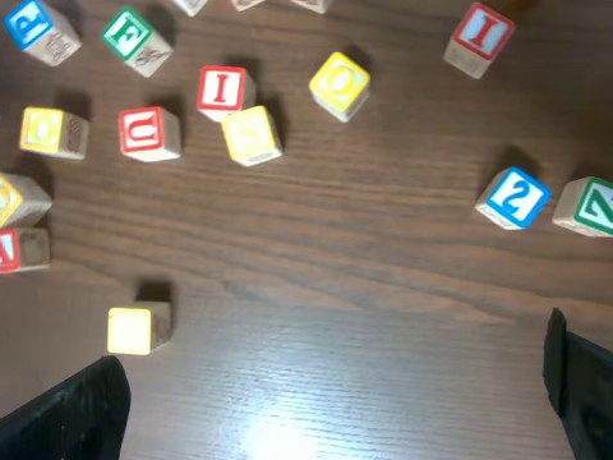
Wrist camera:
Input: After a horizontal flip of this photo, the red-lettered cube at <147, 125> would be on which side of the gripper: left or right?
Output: Right.
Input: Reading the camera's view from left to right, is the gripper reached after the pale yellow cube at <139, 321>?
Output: Yes.
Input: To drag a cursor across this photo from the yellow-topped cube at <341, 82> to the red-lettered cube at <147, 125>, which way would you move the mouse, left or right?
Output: Left.
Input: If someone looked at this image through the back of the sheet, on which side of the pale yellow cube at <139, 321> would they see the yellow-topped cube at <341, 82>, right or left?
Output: Left.
